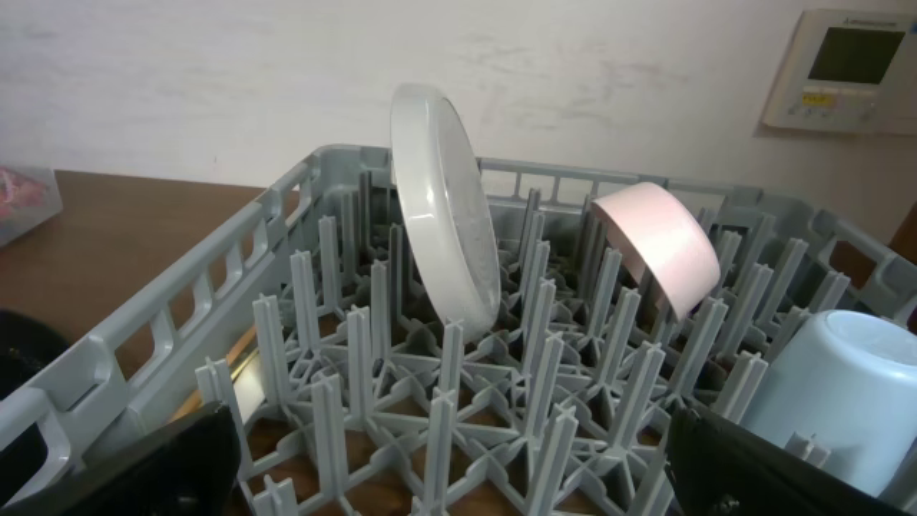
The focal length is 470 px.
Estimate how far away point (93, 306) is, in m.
0.39
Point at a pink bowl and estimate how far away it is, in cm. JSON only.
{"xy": [661, 241], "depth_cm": 33.0}
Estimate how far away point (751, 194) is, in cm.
43.6
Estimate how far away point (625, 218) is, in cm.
33.4
